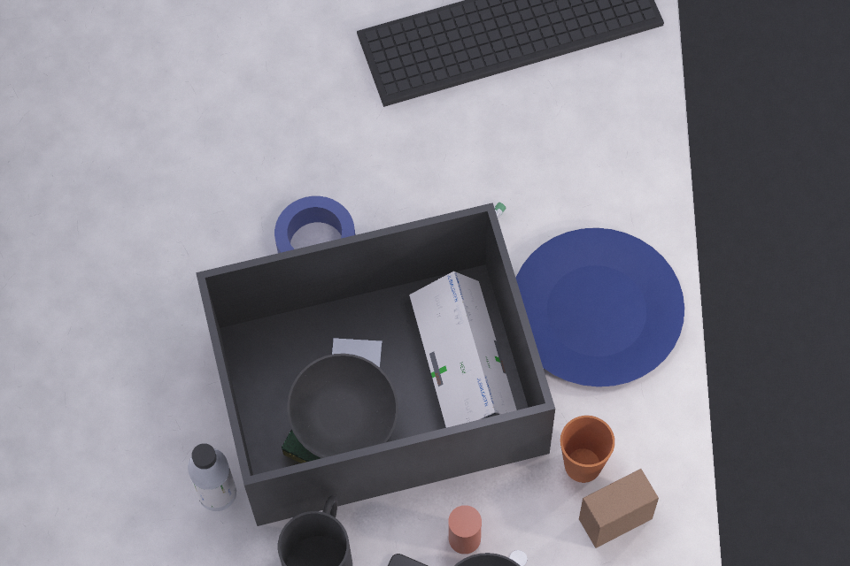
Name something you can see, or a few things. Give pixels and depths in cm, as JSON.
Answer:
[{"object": "box", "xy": [618, 508], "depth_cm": 242.8}, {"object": "cup", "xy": [586, 447], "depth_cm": 254.8}]

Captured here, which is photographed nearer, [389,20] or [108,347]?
[108,347]

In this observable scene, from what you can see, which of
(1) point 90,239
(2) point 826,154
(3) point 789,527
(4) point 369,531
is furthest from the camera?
(2) point 826,154

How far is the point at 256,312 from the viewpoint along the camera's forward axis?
2620 millimetres

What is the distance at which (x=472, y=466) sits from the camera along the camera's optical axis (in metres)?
2.52

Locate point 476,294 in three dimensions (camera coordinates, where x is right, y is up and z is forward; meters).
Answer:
(0.070, -0.016, 2.588)

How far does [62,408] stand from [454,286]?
1.829 ft

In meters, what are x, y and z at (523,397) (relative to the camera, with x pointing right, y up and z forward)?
(0.133, -0.155, 2.586)

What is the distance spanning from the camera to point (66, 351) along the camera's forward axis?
262.8cm

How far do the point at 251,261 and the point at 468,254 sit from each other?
1.033 feet

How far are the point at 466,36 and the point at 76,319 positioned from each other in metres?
0.70

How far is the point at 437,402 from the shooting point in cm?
258.5

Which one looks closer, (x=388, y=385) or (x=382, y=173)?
(x=388, y=385)

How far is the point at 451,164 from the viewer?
8.985 ft

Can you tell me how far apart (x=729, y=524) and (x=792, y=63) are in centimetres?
89.6

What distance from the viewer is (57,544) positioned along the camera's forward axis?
2.51 meters

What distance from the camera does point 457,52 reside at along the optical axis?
2800 mm

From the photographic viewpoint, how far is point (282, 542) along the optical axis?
2.43m
